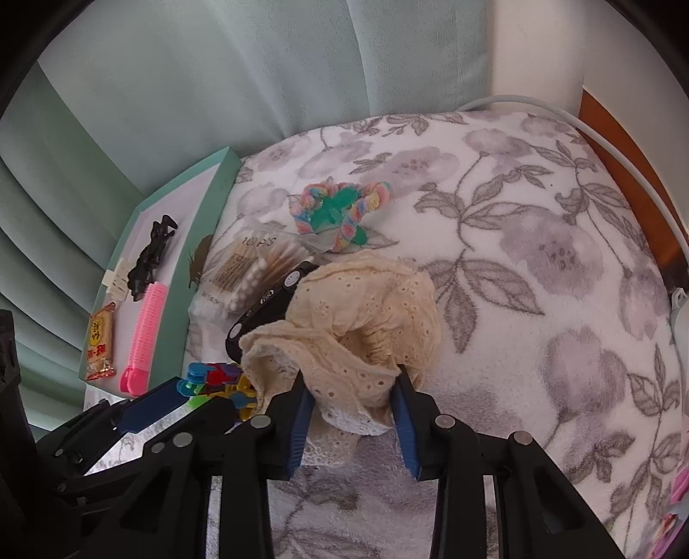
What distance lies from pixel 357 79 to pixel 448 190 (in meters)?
0.156

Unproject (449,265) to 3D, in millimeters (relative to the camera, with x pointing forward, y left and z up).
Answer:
(144, -57, 22)

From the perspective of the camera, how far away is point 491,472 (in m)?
0.061

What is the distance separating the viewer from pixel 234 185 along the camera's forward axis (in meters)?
0.263

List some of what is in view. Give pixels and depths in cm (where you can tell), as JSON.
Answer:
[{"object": "flower-patterned blanket", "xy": [538, 241], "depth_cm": 13.1}, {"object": "cream lace scrunchie", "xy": [358, 309]}]

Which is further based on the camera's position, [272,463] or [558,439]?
[558,439]

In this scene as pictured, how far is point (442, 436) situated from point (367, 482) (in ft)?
0.211

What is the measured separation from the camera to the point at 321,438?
0.345 ft

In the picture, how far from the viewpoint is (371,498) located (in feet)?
0.344

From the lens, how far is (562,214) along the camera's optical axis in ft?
0.430

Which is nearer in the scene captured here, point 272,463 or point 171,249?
point 272,463

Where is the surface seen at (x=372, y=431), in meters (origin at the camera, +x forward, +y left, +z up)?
(0.101, -0.009, -0.054)

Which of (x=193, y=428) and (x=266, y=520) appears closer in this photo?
(x=266, y=520)

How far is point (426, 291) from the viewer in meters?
0.121

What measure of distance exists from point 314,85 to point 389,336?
255 mm

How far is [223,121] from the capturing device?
0.752ft

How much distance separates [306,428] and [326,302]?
51mm

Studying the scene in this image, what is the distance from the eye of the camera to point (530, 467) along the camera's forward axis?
5.1cm
